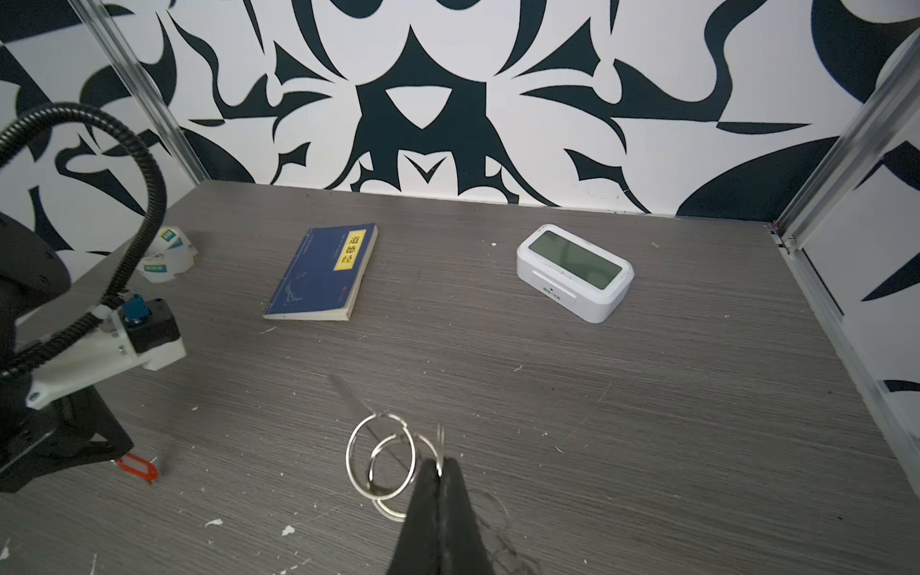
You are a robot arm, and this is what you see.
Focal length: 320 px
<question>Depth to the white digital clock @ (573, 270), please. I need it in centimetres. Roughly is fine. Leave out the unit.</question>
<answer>41</answer>
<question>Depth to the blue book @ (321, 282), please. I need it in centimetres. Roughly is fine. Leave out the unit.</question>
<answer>48</answer>
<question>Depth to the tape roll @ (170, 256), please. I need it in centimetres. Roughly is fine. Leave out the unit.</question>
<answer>53</answer>
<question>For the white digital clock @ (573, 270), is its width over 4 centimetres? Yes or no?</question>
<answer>yes</answer>
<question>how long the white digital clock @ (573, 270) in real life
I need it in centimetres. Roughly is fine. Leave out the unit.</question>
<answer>14</answer>
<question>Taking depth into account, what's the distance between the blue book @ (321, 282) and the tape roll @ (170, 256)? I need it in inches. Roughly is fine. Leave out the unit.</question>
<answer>11</answer>
